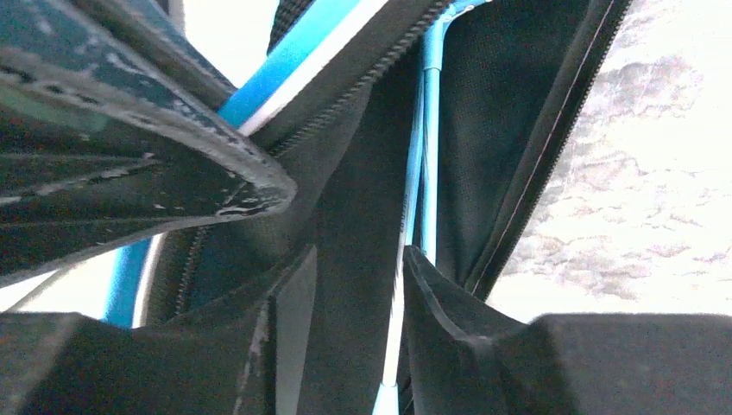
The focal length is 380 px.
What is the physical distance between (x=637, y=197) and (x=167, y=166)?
0.200 metres

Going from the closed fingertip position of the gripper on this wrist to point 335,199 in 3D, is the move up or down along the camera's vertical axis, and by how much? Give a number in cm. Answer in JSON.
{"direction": "up", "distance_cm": 2.2}

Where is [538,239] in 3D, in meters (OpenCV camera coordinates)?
(0.087, 0.018, 0.196)

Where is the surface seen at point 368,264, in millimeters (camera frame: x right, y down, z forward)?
(-2, 31, 202)

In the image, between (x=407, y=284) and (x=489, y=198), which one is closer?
(x=407, y=284)

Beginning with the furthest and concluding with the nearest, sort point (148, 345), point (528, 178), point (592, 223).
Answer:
point (592, 223)
point (528, 178)
point (148, 345)

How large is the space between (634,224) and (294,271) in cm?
16.7

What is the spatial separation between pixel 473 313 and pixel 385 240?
0.399 feet

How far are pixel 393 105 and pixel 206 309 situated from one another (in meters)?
0.143

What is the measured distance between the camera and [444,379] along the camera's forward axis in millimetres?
62

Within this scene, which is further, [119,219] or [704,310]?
[704,310]

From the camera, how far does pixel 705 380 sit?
1.17 inches

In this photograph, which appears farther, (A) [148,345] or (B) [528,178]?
(B) [528,178]

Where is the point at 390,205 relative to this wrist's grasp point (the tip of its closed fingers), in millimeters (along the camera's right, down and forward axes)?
(15, -19, 50)

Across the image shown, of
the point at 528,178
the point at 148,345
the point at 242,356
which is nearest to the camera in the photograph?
the point at 148,345

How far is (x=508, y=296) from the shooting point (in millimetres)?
203

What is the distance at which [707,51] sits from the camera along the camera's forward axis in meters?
0.168

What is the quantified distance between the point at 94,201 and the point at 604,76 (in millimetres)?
210

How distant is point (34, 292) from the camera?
340mm

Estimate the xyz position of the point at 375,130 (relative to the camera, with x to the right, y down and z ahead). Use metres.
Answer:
(0.002, -0.040, 0.201)

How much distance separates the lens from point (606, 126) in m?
0.183

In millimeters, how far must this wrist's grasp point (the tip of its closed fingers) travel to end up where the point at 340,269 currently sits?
62

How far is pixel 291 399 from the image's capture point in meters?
0.105

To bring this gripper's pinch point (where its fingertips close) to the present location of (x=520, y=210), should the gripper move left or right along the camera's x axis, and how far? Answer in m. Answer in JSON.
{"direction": "right", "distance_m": 0.074}

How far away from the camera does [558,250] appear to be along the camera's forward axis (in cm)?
19.3

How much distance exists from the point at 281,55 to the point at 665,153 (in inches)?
7.33

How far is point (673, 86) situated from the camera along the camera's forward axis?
0.567 feet
